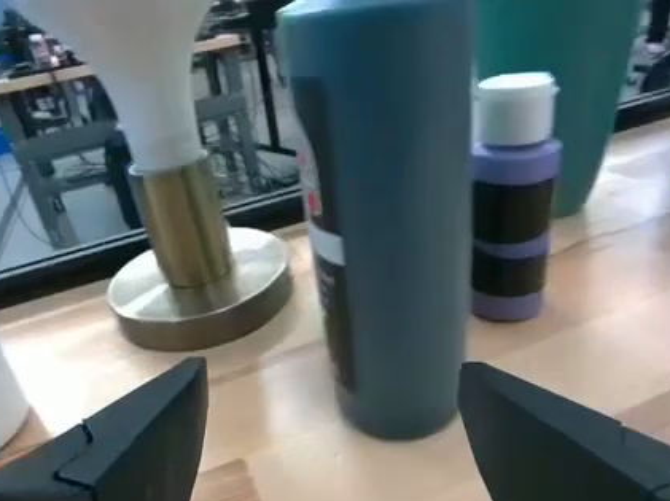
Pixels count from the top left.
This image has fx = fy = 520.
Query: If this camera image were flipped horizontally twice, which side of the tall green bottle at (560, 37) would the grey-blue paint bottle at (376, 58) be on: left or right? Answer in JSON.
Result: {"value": "left"}
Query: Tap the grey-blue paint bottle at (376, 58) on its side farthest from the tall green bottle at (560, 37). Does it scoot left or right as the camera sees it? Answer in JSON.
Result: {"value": "right"}
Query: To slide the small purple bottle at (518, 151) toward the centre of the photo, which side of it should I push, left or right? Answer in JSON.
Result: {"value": "right"}
